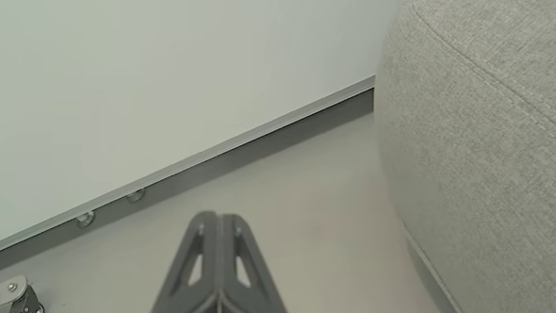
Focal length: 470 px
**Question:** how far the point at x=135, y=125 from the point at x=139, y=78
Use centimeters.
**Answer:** 8 centimeters

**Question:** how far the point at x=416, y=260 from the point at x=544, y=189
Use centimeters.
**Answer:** 35 centimeters

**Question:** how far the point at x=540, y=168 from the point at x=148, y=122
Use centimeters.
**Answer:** 54 centimeters

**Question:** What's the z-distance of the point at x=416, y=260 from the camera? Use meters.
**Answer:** 0.57 meters

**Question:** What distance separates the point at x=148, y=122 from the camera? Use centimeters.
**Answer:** 68 centimeters

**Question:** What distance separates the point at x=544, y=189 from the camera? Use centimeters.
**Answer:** 24 centimeters

